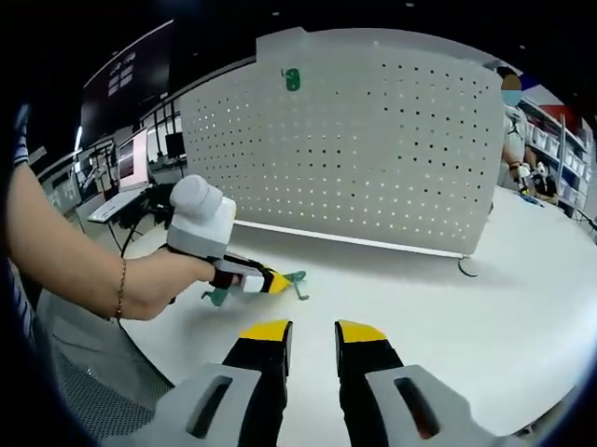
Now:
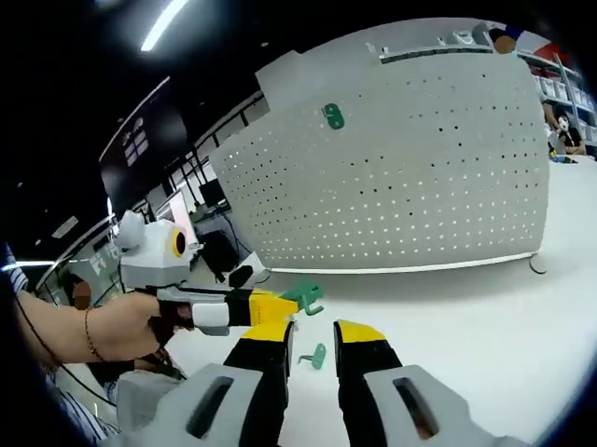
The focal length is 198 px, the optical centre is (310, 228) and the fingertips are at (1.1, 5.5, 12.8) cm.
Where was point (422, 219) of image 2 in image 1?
[362, 202]
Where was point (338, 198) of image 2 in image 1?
[288, 166]
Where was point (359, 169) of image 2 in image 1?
[311, 141]
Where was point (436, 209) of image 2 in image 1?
[378, 196]
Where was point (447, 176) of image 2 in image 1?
[395, 169]
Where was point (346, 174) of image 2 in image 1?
[301, 145]
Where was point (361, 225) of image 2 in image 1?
[303, 195]
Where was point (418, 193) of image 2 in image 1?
[364, 177]
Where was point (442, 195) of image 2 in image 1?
[387, 185]
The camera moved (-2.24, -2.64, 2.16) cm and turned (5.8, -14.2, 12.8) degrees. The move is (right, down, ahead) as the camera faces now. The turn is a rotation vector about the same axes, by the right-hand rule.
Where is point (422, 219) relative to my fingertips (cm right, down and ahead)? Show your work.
Same point in image 1: (362, 202)
Lens distortion: large, but it mostly cancels out here
With the camera's turn undone = (362, 202) rotated by (-5.8, 14.2, -12.8) degrees = (412, 203)
Parallax in y = 203 - 219 = -16 px
Pixels from centre = 203 - 228 = -25 px
Depth = (focal length * move down - pixels from centre * move ahead) / parallax = (198 * (-2.64) - (-25) * 2.16) / (-16) = (-522.72 - (-54)) / (-16) = -468.72 / (-16) = 29.3 cm
Right of the camera ≈ 18.7 cm
Down from the camera ≈ -1.6 cm
Offset = (right, down, depth) - fingertips = (18.7, -1.6, 29.3) - (1.1, 5.5, 12.8) = (17.6, -7.1, 16.5) cm
Between the fingers? no
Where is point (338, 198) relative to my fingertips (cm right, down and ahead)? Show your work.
Same point in image 1: (288, 166)
Lens distortion: too large to triangulate
Depth by eye ≈ 34.8 cm
Right of the camera = (x - centre x) * depth / focal length = (338 - 310) * 34.8 / 198 = 4.9 cm
Down from the camera = (y - centre y) * depth / focal length = (198 - 228) * 34.8 / 198 = -5.3 cm
Offset = (right, down, depth) - fingertips = (4.9, -5.3, 34.8) - (1.1, 5.5, 12.8) = (3.8, -10.8, 22.0) cm
Between the fingers? no
